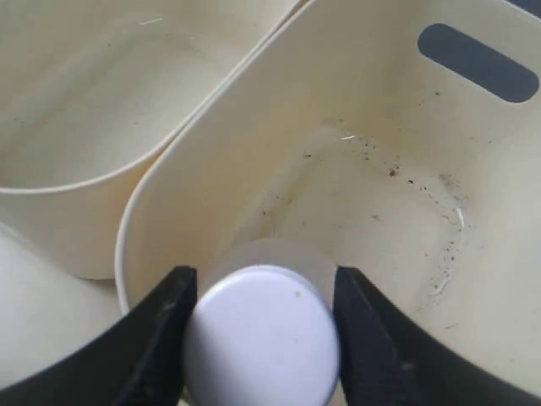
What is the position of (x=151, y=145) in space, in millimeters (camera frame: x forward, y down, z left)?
(307, -29, 87)

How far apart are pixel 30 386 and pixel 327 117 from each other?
0.919 feet

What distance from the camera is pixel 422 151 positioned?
313 mm

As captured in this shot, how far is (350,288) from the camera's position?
0.102m

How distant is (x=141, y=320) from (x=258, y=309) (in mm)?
25

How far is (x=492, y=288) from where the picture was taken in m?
0.279

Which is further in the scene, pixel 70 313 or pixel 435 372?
pixel 70 313

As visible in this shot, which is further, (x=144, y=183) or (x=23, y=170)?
(x=23, y=170)

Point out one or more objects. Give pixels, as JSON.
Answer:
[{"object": "bottle", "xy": [263, 334]}]

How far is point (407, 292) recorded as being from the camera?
277mm

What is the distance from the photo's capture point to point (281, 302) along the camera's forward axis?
0.094 metres

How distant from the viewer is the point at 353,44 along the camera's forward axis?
0.260 m

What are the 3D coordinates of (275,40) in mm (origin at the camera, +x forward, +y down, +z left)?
(189, -65, -3)

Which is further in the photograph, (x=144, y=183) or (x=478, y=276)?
(x=478, y=276)

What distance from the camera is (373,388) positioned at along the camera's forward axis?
0.064m

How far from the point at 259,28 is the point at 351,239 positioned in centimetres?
17.6

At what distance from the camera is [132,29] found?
35.4cm

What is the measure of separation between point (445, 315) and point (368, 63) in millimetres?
172
